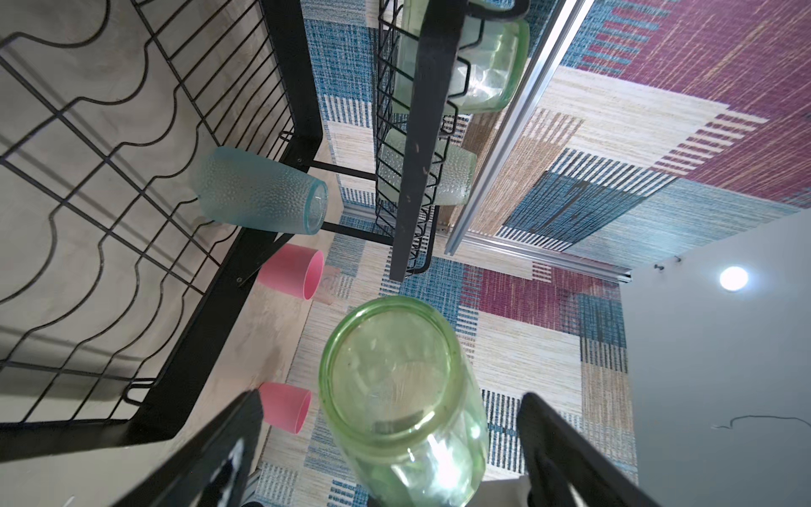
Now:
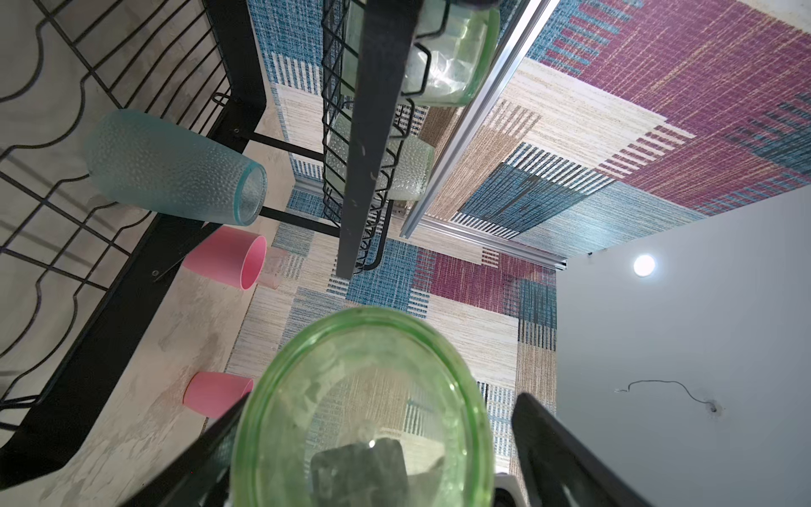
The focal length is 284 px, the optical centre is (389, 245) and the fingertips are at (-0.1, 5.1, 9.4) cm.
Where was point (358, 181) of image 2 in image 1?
[412, 176]
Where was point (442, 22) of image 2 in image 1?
[479, 35]
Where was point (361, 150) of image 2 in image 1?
[415, 147]
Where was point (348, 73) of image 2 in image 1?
[400, 92]
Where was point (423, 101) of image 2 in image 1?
[465, 109]
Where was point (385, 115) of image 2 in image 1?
[435, 115]
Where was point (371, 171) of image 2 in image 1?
[423, 166]
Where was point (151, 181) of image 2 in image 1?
[241, 199]
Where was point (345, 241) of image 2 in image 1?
[399, 239]
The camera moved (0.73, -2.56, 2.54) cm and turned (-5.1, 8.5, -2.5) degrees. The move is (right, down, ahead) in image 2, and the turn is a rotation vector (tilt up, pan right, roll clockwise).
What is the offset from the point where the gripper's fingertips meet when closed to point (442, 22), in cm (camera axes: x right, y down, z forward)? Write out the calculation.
In image 1: (479, 35)
Lens distortion: small, but non-square pixels can throw off triangulation
Depth by eye ≈ 10.0 cm
Right of the camera ≈ 1.9 cm
Down from the camera ≈ -7.4 cm
Offset = (right, down, depth) − fingertips = (1.9, -7.4, 10.0) − (-0.1, 5.1, 9.4) = (2.0, -12.5, 0.6) cm
If I closed now, would that point be between the fingertips? no
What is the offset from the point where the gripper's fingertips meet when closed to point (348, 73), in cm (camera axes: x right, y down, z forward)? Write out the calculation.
In image 1: (400, 92)
Lens distortion: small, but non-square pixels can throw off triangulation
Depth by eye ≈ 17.2 cm
Right of the camera ≈ -2.5 cm
Down from the camera ≈ -9.7 cm
Offset = (right, down, depth) − fingertips = (-2.5, -9.7, 17.2) − (-0.1, 5.1, 9.4) = (-2.4, -14.8, 7.8) cm
If I closed now, would that point be between the fingertips? no
